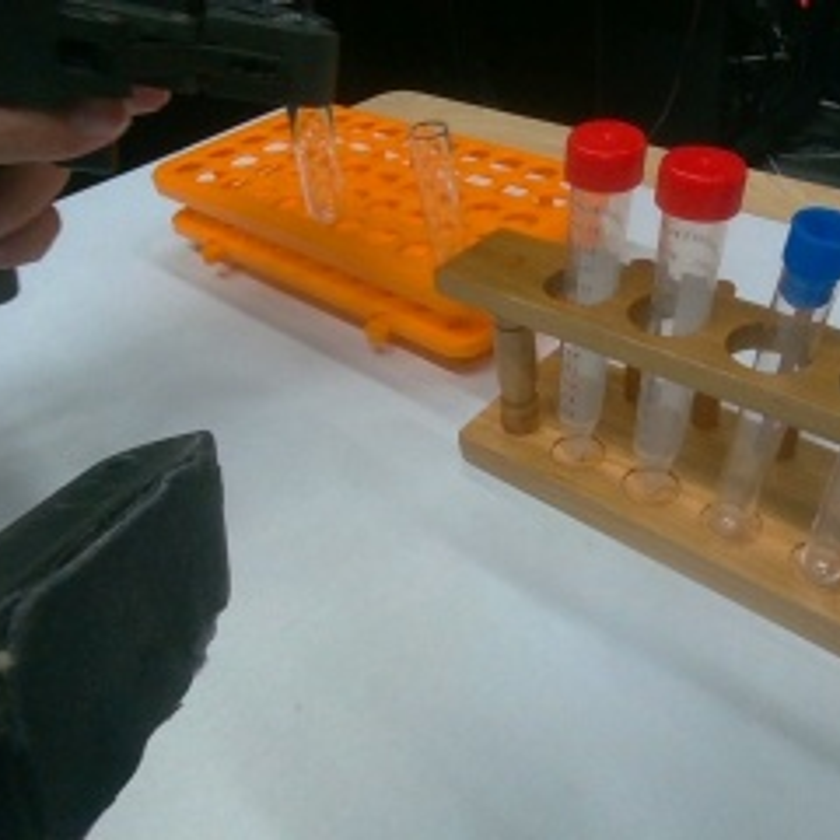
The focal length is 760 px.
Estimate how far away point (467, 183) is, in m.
0.378
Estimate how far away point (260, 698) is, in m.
0.229
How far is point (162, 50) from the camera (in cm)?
20.7
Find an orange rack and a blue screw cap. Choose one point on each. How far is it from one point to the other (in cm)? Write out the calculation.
Orange rack: at (355, 264), depth ≈ 33.6 cm
Blue screw cap: at (824, 236), depth ≈ 16.9 cm
Offset in the image plane ≈ 14.3 cm
Depth offset = 33.6 - 16.9 = 16.7 cm
Straight-line distance = √(offset in the image plane² + depth offset²) = √(14.3² + 16.7²) = 22.0 cm
